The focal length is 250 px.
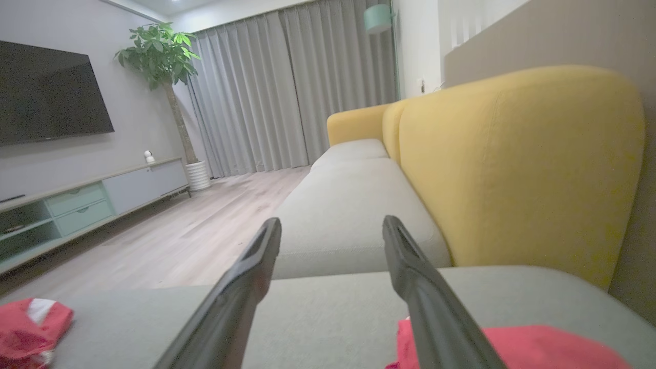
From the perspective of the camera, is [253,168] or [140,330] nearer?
[140,330]

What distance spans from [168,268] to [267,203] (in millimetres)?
1016

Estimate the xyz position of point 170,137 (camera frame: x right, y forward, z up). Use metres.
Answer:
(-2.070, 3.293, 0.899)

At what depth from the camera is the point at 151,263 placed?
1.495 metres

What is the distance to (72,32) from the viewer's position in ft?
6.966

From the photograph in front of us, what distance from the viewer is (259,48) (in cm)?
341.4

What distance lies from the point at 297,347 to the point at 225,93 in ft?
13.489

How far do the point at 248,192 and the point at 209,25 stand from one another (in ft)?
7.990

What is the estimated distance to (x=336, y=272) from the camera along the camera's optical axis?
2.046 ft

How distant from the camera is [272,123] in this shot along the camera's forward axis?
375.7 cm

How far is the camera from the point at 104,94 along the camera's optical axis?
2439mm

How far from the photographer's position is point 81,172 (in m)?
2.189

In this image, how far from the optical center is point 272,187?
2.855 meters

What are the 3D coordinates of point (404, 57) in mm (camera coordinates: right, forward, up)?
(833, 2720, 1608)

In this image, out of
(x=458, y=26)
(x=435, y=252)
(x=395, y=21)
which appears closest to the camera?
(x=435, y=252)

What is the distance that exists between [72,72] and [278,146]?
2.327 m

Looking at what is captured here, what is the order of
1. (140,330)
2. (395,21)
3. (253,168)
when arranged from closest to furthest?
(140,330)
(395,21)
(253,168)

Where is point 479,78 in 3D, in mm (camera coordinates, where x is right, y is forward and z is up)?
(671, 1098, 564)

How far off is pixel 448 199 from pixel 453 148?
0.127m

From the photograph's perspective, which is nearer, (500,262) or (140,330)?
(140,330)

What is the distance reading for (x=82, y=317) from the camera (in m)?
0.463

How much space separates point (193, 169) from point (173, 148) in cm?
44.8

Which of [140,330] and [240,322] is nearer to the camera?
[240,322]
